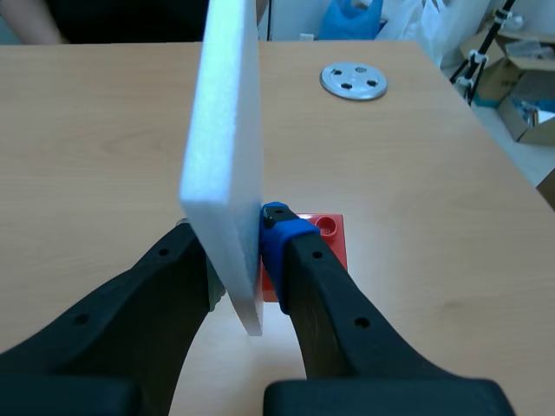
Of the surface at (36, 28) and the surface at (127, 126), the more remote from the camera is the surface at (36, 28).
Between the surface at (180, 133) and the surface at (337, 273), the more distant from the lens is the surface at (180, 133).
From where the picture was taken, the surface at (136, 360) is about 7.0 cm away.
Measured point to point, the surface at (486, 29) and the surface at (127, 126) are 211.7 cm apart.
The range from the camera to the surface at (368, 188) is 28.9 cm.
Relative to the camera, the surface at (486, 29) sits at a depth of 179.3 cm.
